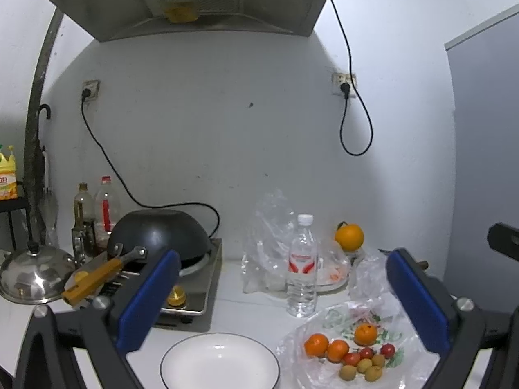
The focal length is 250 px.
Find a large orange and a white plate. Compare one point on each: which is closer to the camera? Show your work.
Large orange: at (349, 236), depth ≈ 76.0 cm
White plate: at (211, 372), depth ≈ 29.2 cm
Compare the depths: 29.2 < 76.0
Closer to the camera: white plate
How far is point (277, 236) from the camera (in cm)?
56.8
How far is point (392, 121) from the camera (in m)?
0.883
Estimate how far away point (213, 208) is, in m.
0.826
